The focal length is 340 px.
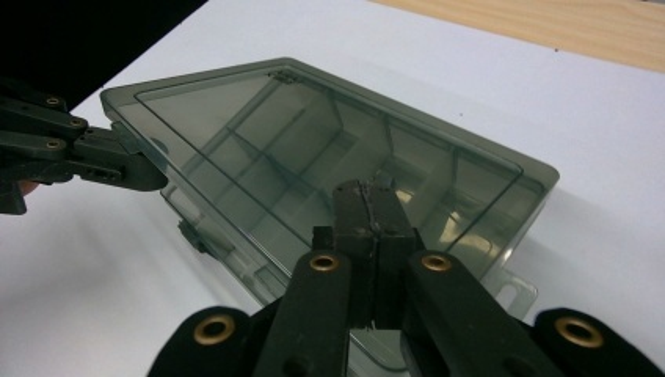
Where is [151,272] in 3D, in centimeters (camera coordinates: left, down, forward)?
(13.3, 6.2, 25.0)

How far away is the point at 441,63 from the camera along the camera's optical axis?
0.903 feet

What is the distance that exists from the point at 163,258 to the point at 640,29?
406mm

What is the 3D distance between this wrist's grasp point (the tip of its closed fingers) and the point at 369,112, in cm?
12.2

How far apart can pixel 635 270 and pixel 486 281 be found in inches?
3.36

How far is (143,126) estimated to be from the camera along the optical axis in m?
0.177

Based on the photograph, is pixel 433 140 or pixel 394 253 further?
pixel 433 140

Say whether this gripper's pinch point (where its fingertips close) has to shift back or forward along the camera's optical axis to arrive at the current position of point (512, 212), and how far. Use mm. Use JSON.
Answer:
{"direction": "forward", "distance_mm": 50}

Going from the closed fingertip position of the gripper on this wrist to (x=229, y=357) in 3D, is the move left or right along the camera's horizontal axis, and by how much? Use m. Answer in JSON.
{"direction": "left", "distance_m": 0.024}

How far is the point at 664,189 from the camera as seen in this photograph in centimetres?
18.4

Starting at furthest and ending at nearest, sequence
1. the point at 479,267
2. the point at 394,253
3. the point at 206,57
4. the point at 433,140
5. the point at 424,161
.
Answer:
1. the point at 206,57
2. the point at 424,161
3. the point at 433,140
4. the point at 479,267
5. the point at 394,253

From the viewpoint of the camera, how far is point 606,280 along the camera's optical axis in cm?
17.1

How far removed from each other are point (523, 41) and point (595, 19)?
77mm

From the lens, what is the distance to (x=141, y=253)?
0.858ft

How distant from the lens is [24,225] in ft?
1.039

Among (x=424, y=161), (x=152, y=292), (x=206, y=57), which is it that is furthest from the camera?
(x=206, y=57)

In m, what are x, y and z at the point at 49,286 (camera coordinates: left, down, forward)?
(0.226, 0.079, 0.270)

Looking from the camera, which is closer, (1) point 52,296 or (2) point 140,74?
(1) point 52,296

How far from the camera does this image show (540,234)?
0.623 ft

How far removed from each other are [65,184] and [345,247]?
0.365 meters

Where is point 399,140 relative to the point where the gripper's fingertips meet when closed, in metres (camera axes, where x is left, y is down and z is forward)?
(-0.035, -0.037, 0.110)

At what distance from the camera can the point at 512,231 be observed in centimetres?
15.6

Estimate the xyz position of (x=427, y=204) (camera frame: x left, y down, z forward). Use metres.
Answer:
(-0.054, 0.010, 0.194)

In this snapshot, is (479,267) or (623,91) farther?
(623,91)

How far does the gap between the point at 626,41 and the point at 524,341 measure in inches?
12.64

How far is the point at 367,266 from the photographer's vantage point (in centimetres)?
7.9

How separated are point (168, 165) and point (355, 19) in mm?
254
